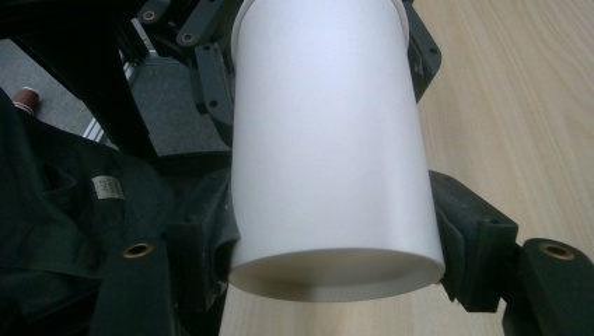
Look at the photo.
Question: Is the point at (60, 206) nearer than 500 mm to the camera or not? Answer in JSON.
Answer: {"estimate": true}

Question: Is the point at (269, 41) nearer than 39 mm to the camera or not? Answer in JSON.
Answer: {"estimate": false}

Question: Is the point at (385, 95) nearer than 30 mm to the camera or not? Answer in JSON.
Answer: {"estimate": false}

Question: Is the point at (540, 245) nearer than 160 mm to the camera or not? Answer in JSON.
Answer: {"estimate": true}

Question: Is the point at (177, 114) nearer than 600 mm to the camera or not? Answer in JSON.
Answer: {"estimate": false}

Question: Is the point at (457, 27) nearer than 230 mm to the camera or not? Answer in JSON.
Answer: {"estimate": false}

